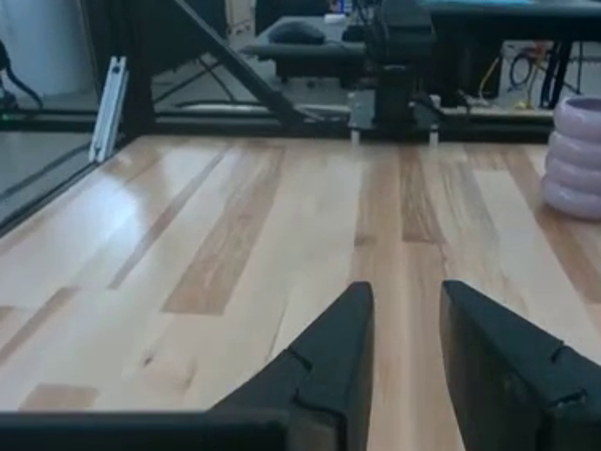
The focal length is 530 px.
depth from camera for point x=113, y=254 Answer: 47.0 centimetres
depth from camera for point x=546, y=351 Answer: 7.0 centimetres
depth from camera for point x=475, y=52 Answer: 104.3 centimetres
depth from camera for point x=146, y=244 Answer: 48.2 centimetres
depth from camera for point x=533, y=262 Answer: 42.6 centimetres
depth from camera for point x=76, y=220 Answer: 53.2 centimetres
